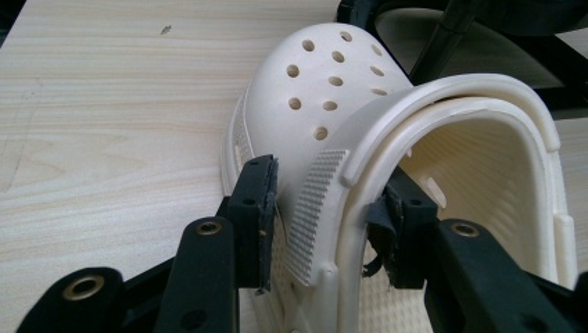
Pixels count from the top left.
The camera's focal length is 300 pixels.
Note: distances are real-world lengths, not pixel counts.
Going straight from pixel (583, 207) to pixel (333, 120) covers 20.9 cm.
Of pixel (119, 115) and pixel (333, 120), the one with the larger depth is pixel (119, 115).
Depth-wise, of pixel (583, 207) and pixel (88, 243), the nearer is pixel (88, 243).
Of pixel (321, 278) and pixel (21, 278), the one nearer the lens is pixel (321, 278).
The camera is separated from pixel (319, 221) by 8.0 cm.
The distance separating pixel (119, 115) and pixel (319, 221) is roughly 17.5 cm.
